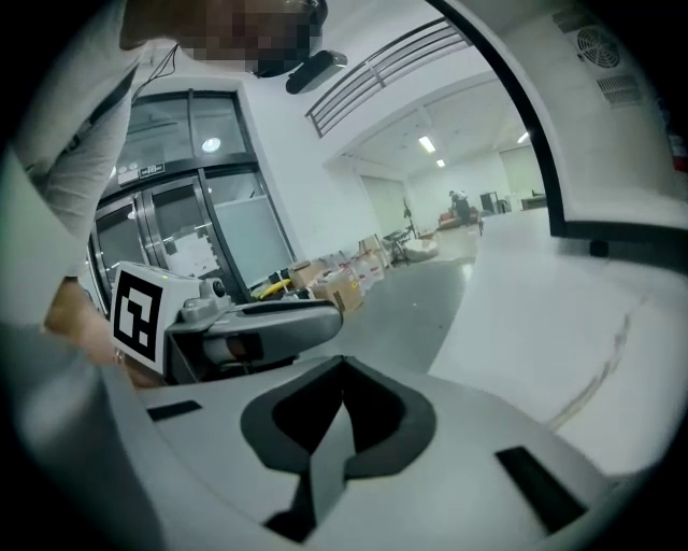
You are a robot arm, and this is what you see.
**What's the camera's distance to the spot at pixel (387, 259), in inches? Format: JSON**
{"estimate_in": 159.1}

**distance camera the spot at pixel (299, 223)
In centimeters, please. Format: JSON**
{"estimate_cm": 234.9}

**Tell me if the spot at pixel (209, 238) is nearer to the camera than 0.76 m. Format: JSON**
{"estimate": false}

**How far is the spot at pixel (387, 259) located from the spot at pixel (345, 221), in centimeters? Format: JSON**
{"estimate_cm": 155.6}

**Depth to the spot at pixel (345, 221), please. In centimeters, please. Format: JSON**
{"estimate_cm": 313.6}

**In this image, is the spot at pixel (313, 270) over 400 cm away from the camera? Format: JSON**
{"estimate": false}

